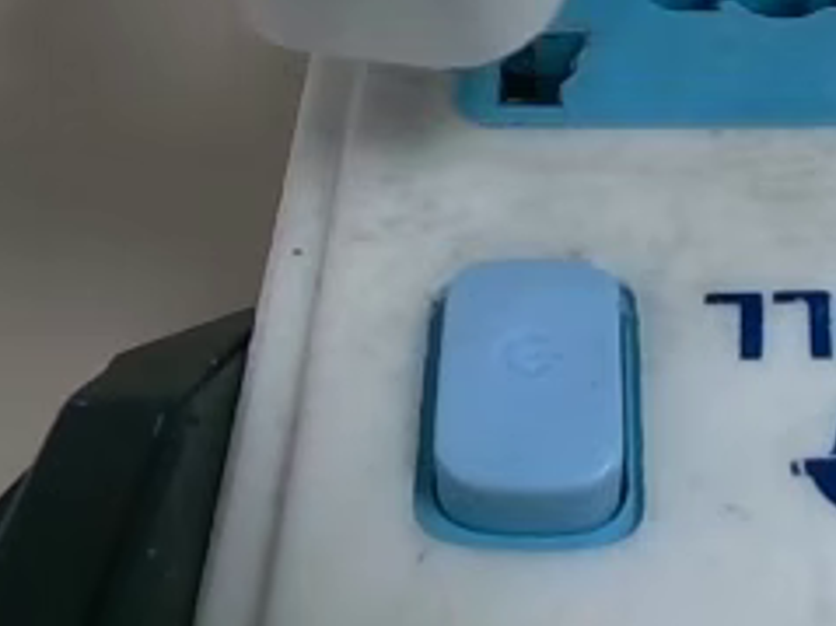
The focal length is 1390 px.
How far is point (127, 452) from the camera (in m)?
0.077
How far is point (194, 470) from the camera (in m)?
0.080
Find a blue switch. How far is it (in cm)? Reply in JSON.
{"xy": [529, 365], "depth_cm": 8.1}
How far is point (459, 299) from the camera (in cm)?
8.4
